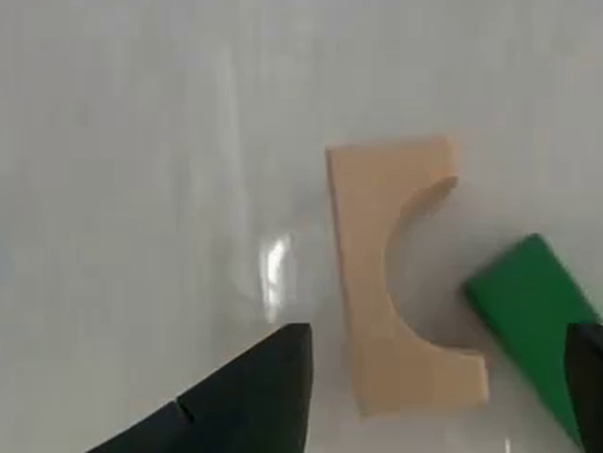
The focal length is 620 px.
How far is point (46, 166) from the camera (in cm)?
16.7
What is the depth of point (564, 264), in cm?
17.2
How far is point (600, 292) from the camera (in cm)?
17.2
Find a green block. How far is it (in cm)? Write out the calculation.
Position in the image: (538, 316)
Edge pixels: (518, 365), (594, 309)
Span in pixels = √((594 − 518)² + (365 − 309)²) = 94 px
Real span ≈ 2.4 cm
Depth = focal length × real span / span in pixels = 620 × 2.4 / 94 = 15.8 cm
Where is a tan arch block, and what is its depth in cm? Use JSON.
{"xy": [371, 277], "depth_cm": 14.3}
